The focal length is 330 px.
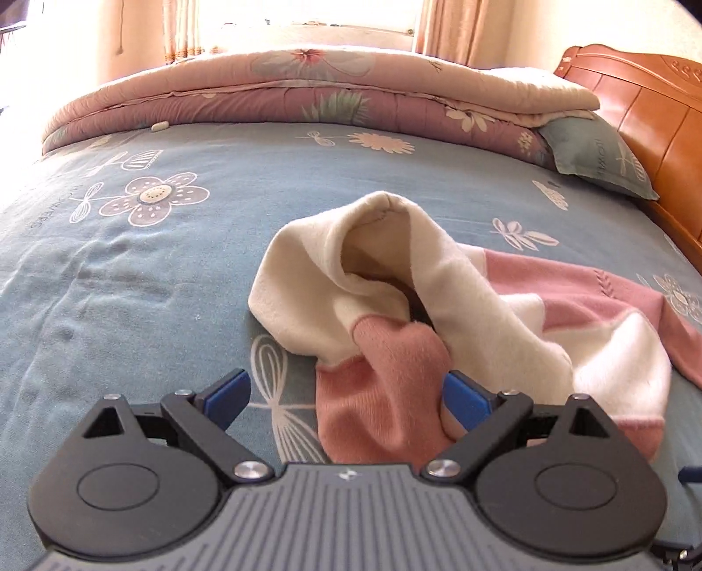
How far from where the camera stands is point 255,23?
5.379 ft

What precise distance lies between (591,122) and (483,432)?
3.538ft

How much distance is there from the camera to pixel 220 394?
111 millimetres

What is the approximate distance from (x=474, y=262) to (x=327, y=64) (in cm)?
67.2

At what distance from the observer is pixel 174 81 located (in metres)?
0.665

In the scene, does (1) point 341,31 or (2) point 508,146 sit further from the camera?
(1) point 341,31

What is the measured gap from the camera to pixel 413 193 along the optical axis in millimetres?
471

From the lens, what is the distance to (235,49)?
1716 mm

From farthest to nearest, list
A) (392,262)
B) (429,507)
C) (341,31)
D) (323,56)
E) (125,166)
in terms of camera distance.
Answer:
(341,31), (323,56), (125,166), (392,262), (429,507)

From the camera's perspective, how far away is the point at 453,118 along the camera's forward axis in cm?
73.5

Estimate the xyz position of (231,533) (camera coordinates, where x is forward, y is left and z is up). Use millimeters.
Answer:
(43, 20, -41)

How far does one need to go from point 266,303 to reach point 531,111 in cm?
93.6

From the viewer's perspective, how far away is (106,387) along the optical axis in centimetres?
18.7

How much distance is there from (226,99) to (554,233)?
2.640ft

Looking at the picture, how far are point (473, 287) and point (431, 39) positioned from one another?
230.1 cm

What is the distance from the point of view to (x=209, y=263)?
0.300 m

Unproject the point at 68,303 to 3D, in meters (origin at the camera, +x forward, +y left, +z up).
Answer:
(0.237, 0.277, -0.007)

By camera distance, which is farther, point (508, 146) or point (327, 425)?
point (508, 146)

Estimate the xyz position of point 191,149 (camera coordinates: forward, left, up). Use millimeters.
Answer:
(546, 306, 289)

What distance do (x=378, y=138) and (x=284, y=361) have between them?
0.618 metres

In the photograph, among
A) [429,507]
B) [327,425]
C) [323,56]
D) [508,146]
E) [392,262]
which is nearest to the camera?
[429,507]

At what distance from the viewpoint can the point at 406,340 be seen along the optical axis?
17.8cm
